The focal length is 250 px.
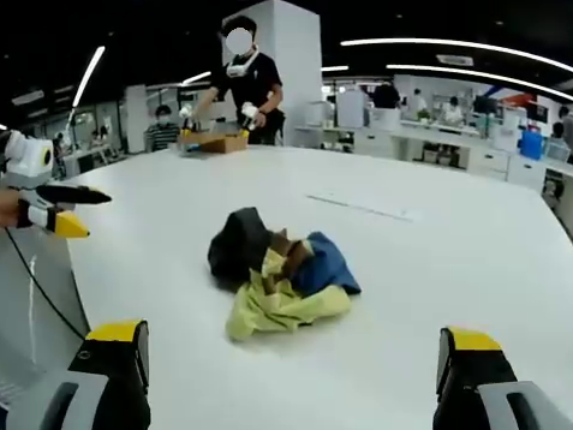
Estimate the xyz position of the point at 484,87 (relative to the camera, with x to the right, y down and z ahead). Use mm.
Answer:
(4549, -2909, 3964)

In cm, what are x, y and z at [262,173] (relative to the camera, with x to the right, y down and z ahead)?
(-8.6, -14.8, 90.5)

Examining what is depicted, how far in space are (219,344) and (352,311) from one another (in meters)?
0.165

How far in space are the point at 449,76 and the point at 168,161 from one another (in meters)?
6.253

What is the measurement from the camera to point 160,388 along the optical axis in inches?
7.54

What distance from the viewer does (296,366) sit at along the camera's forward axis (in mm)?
227

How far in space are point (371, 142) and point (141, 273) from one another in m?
2.370

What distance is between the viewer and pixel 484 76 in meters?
3.885

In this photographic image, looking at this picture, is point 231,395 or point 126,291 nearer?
point 231,395

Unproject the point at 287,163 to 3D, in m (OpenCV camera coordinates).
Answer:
(0.005, -0.209, 1.029)

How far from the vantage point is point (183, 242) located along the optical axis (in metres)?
0.469

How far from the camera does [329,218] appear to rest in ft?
1.797

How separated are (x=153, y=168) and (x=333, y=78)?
558.7 centimetres

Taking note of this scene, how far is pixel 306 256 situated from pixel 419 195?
49.9 centimetres

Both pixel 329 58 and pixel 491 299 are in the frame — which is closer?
pixel 491 299

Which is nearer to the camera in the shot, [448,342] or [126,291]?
[448,342]

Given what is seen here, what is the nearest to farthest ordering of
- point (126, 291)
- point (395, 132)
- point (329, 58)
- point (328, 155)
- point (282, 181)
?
1. point (126, 291)
2. point (282, 181)
3. point (328, 155)
4. point (395, 132)
5. point (329, 58)

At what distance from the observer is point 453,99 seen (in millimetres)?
4545

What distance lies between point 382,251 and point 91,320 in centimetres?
47.6

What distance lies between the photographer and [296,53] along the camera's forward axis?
2718 millimetres

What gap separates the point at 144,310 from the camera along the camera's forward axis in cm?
29.6

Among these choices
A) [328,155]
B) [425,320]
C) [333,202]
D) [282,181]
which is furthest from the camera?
[328,155]

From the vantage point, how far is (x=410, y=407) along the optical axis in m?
0.164
